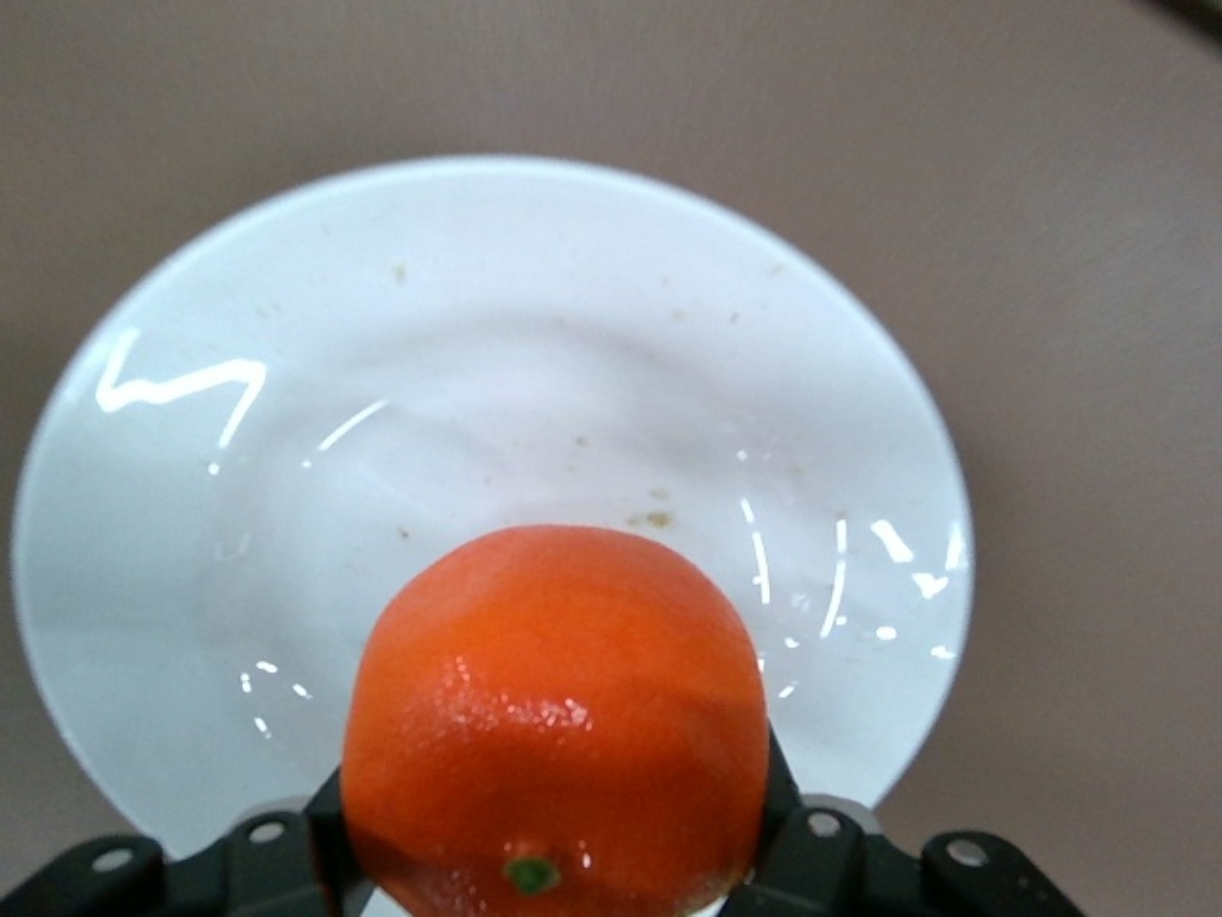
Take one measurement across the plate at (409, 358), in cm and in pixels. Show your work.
Physical size ≈ 21.2 cm
Edge pixels: (16, 528), (954, 458)
Apparent size = √((954 - 16)² + (528 - 458)²) = 941 px
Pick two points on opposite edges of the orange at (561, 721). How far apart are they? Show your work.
Physical size ≈ 7.3 cm
Edge pixels: (350, 721), (766, 721)
Apparent size = 766 - 350 = 416 px
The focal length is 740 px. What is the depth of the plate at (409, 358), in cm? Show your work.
Depth = focal length × physical size / apparent size = 740 × 21.2 / 941 = 16.7 cm
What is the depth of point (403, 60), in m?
0.16
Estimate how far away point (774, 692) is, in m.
0.21
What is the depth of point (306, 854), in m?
0.10
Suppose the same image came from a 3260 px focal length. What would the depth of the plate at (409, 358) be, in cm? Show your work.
Depth = focal length × physical size / apparent size = 3260 × 21.2 / 941 = 73.4 cm
